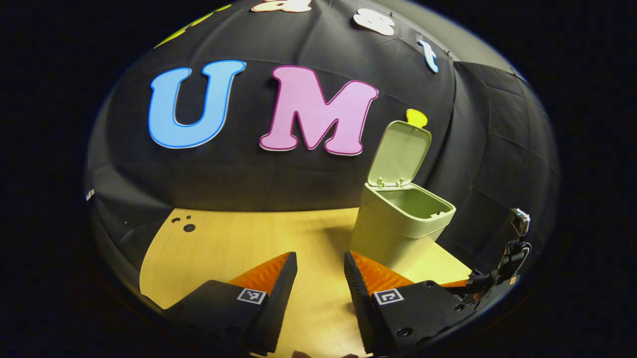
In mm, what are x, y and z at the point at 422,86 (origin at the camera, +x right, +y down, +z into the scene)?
(486, -503, 494)

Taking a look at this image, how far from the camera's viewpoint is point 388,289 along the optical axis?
2.85 inches

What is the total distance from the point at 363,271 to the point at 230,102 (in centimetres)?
49.2

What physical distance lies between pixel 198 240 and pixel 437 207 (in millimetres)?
750

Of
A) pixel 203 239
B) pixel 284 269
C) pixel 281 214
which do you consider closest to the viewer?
pixel 284 269

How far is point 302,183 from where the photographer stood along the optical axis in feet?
1.89

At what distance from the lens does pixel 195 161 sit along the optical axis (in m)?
0.39

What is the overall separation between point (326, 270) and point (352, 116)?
0.55m

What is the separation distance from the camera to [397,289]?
0.214 feet

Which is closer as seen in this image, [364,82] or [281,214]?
[364,82]

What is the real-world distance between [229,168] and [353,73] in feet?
1.76

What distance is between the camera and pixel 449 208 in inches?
12.04

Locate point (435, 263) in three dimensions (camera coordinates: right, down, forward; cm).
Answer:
(43.2, 34.5, 39.1)

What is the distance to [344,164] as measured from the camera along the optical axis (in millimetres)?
580

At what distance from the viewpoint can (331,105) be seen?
43.8 centimetres

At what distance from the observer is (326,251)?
1.514ft

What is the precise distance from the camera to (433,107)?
57.0 cm

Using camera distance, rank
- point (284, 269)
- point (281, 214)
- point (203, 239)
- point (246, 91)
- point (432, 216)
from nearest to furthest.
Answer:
point (284, 269) → point (432, 216) → point (246, 91) → point (203, 239) → point (281, 214)

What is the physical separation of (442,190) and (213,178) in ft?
3.75

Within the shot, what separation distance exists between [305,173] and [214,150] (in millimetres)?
320

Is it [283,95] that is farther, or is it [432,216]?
[283,95]

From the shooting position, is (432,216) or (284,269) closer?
(284,269)

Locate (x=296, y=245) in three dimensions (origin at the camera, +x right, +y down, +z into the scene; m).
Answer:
(-0.071, 0.236, 0.473)
